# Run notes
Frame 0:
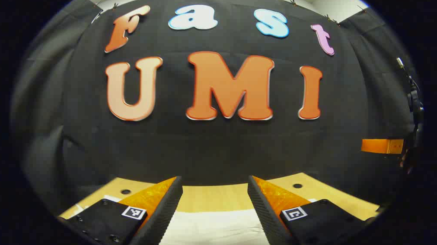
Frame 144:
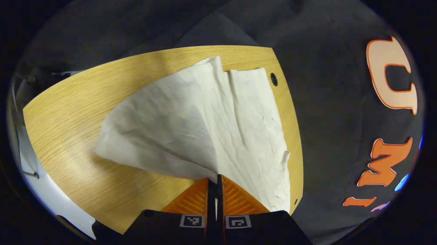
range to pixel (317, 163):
59.4 cm.
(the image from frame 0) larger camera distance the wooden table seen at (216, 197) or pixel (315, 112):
Pixel (315, 112).
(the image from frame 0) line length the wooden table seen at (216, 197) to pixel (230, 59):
76.5 cm.
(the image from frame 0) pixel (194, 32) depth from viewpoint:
56.5 cm.
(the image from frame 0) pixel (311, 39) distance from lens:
62.2 cm.
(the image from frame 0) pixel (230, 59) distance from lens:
59.3 cm.
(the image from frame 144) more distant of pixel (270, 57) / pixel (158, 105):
Pixel (270, 57).
